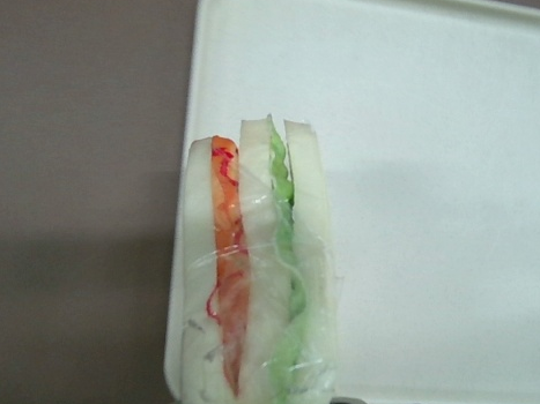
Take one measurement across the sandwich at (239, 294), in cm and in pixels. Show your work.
Actual span ≈ 3.9 cm
Endpoints: (184, 294), (333, 294)
Apparent span = 333 − 184 = 149 px
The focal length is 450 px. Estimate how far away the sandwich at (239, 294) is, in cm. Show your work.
Depth = focal length × actual span / apparent span = 450 × 3.9 / 149 = 11.8 cm
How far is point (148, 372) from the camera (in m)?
0.253
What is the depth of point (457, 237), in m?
0.271
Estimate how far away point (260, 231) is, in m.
0.120
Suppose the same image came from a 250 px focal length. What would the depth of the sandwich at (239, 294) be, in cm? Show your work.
Depth = focal length × actual span / apparent span = 250 × 3.9 / 149 = 6.5 cm
